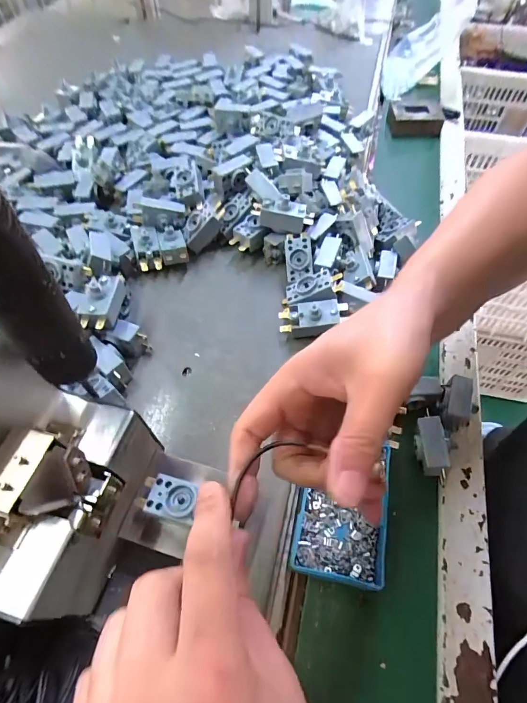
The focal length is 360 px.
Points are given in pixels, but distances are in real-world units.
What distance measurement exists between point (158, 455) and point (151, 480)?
0.069 ft

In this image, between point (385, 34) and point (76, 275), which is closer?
point (76, 275)

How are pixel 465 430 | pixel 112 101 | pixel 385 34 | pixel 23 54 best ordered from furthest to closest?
1. pixel 23 54
2. pixel 385 34
3. pixel 112 101
4. pixel 465 430

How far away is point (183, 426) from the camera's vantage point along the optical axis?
0.32m

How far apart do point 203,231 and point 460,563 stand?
402 millimetres

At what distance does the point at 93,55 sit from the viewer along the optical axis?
33.08 inches

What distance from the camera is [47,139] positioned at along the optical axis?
54.4cm

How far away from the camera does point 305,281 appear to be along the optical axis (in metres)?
0.37

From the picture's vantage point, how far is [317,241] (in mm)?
415

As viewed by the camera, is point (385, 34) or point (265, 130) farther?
point (385, 34)

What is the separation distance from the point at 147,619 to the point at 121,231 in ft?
1.34

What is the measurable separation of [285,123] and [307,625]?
21.55 inches

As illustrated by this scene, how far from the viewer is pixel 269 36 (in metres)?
0.80

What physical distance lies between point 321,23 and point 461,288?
0.80 m

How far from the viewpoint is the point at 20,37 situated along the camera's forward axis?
0.83m

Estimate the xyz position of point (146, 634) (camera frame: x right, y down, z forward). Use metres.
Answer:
(-0.041, 0.099, 0.116)

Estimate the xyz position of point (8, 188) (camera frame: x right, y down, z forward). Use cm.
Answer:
(-30.8, -19.1, 46.7)

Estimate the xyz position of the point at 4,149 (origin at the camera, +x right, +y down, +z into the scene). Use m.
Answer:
(-0.349, -0.266, 0.528)

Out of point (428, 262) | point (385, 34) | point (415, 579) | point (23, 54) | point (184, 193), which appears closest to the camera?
point (428, 262)

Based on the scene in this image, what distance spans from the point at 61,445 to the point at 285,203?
1.022 ft

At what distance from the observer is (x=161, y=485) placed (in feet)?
0.80

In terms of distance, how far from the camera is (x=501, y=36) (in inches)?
48.26

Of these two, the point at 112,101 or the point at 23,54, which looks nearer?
the point at 112,101
